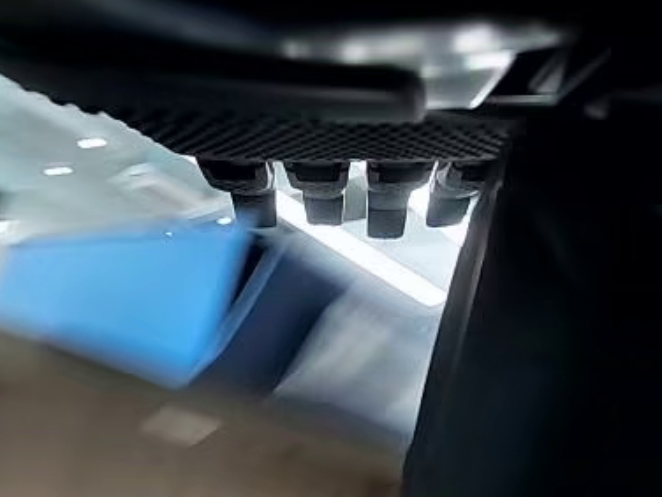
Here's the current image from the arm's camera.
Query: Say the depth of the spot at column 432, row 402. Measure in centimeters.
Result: 6.6
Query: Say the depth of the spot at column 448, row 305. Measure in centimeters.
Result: 6.5
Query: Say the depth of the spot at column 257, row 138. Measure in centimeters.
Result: 7.7
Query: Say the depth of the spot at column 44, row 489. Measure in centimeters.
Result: 46.2
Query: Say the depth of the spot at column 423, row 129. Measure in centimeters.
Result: 6.7
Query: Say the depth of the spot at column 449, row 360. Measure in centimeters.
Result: 6.1
